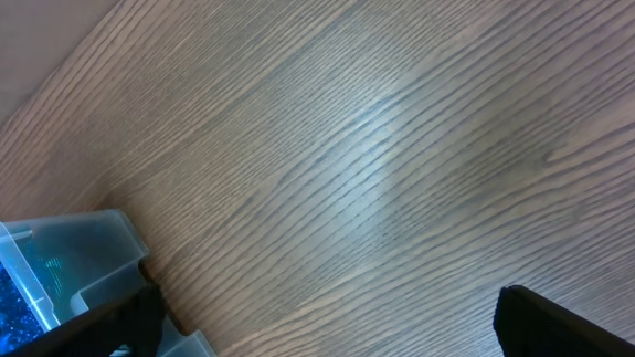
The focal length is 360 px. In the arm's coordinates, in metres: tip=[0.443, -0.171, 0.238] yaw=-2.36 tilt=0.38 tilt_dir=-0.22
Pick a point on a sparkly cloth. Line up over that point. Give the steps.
Sparkly cloth: pixel (7, 310)
Going straight down, the gripper lands at: (387, 181)
Error right in the image: about -0.311 m
Error up in the image: about -0.104 m
Image right, in the arm's axes = (cos(yaw), sin(yaw)) = (cos(-2.36), sin(-2.36)) = (-0.710, -0.704)
Image up, in the arm's axes = (-sin(yaw), cos(yaw)) = (0.704, -0.710)
Move = error right * image right + error up * image up = -0.311 * (-0.710, -0.704) + (-0.104) * (0.704, -0.710) = (0.148, 0.293) m
Goal = tip + move = (0.443, -0.171) + (0.148, 0.293) = (0.591, 0.122) m
Length of the move = sqrt(0.148^2 + 0.293^2) = 0.328 m
Lined up already (within 0.02 m)? 0.328 >= 0.02, so no
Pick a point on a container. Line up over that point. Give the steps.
Container: pixel (71, 255)
Going straight down, the gripper lands at: (387, 181)
Error right in the image: about -0.283 m
Error up in the image: about -0.068 m
Image right, in the arm's axes = (cos(yaw), sin(yaw)) = (cos(-2.36), sin(-2.36)) = (-0.710, -0.704)
Image up, in the arm's axes = (-sin(yaw), cos(yaw)) = (0.704, -0.710)
Move = error right * image right + error up * image up = -0.283 * (-0.710, -0.704) + (-0.068) * (0.704, -0.710) = (0.153, 0.248) m
Goal = tip + move = (0.443, -0.171) + (0.153, 0.248) = (0.596, 0.077) m
Length of the move = sqrt(0.153^2 + 0.248^2) = 0.291 m
Lined up already (within 0.02 m)? 0.291 >= 0.02, so no
